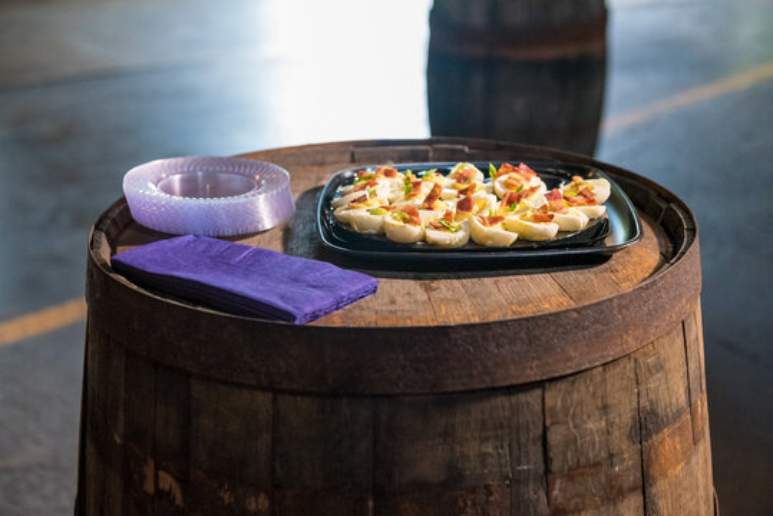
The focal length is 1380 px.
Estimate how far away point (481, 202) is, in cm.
133.0
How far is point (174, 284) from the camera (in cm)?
119.0
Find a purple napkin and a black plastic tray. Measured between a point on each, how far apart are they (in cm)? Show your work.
Purple napkin: at (244, 278), depth ~ 118.8 cm
Black plastic tray: at (561, 245), depth ~ 126.3 cm
Gap in the image plane ~ 28.4 cm
Depth gap = 126.3 - 118.8 = 7.5 cm
Distance = sqrt(gap in the image plane**2 + depth gap**2) = sqrt(28.4**2 + 7.5**2) = 29.4 cm
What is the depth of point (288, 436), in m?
1.113
